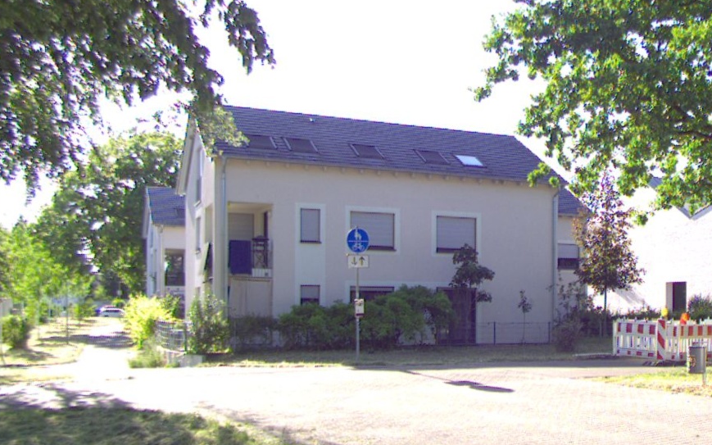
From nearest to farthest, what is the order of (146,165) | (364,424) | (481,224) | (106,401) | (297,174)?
(364,424) → (106,401) → (297,174) → (481,224) → (146,165)

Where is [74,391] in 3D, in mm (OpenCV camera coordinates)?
(-4399, 2595, 13503)

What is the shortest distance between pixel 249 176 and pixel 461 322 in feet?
31.3

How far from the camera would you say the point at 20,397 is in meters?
12.6

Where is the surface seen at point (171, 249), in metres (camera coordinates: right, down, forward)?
(-12.56, 1.93, 59.05)

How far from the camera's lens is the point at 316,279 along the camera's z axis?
105ft

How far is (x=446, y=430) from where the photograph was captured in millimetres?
9327

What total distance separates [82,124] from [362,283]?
16.7m

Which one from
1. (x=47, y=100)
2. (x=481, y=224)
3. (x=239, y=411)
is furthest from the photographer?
(x=481, y=224)

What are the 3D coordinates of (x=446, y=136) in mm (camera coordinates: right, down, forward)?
(4186, -3773, 37619)

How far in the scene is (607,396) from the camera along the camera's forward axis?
40.4 ft

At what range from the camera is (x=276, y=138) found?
33166mm

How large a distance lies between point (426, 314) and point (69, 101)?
18.5 metres

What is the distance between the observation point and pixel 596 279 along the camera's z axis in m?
37.8

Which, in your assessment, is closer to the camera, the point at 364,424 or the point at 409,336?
the point at 364,424

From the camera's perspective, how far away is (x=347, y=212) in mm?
32471

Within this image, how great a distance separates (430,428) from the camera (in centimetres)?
946

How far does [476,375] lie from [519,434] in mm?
6922

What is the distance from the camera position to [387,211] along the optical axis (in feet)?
108

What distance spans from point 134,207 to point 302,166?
130 ft

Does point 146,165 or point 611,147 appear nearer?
point 611,147

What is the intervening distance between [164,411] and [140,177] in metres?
63.2

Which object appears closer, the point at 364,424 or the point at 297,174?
the point at 364,424
